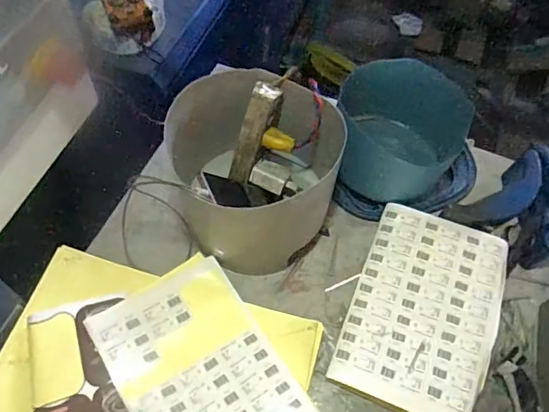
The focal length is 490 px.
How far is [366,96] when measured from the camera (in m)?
0.77

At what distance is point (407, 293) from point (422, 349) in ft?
0.25

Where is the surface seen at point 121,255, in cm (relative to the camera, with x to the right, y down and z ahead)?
(-23.0, 7.5, 74.2)

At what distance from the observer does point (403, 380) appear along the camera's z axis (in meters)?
0.62

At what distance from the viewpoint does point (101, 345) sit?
2.053 feet

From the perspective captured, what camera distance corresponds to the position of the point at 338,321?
2.275 feet

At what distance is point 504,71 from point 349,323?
1.35 m

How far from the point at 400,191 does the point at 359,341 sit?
10.02 inches

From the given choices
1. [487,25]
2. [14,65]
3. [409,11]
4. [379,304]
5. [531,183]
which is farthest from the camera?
[409,11]

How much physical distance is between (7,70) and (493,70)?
5.284 ft

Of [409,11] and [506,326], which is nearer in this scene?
[506,326]

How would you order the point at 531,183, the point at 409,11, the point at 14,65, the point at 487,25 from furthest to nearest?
the point at 409,11, the point at 487,25, the point at 531,183, the point at 14,65

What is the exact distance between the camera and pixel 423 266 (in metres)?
0.69

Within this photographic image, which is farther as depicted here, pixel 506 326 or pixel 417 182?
pixel 417 182

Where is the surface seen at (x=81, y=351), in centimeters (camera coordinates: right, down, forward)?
(-24.1, 18.2, 61.7)

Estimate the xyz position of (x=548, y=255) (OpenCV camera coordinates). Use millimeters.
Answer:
(408, 74, 736)

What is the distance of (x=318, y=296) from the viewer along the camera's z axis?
709mm

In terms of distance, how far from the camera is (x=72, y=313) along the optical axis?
64.4 centimetres

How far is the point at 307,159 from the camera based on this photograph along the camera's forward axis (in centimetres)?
75.0

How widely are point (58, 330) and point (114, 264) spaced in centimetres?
12.3

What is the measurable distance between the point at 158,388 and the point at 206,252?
0.640 feet

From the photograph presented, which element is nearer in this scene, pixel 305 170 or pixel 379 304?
pixel 379 304

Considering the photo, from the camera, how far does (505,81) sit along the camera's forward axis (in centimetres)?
166.1
